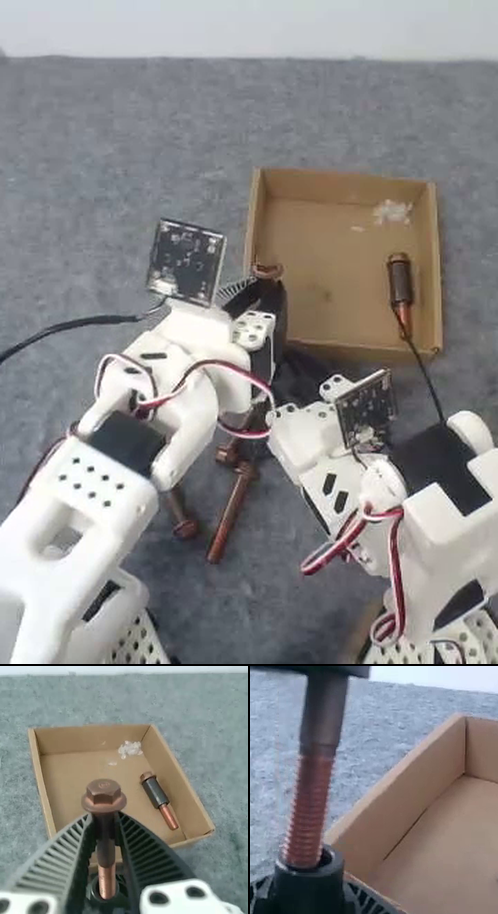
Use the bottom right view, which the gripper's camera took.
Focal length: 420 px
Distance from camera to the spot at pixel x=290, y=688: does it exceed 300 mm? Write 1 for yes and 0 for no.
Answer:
1
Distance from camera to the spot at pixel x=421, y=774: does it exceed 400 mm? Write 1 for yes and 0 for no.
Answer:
0
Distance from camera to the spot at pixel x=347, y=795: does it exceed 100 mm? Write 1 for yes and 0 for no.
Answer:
1
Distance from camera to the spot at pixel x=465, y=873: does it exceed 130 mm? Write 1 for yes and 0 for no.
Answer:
1
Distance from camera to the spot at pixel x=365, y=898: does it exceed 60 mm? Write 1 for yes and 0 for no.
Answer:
1
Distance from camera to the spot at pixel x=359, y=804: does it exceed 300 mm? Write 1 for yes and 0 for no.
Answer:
0
